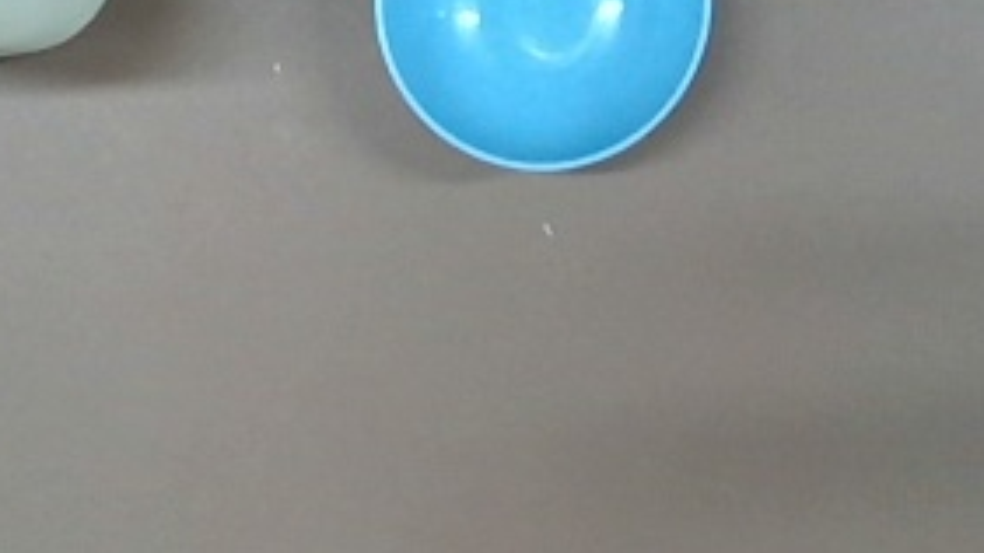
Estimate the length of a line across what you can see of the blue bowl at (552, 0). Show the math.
Actual size ~ 13.7 cm
Edge pixels: (376, 0), (709, 0)
Apparent size = 709 - 376 = 333 px
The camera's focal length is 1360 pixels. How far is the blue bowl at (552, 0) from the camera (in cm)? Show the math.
Distance = focal length * actual size / apparent size = 1360 * 13.7 / 333 = 56.0 cm
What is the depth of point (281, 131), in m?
0.61
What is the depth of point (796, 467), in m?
0.63
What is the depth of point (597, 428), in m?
0.63
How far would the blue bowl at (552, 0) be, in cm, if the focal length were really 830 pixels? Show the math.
Distance = focal length * actual size / apparent size = 830 * 13.7 / 333 = 34.1 cm
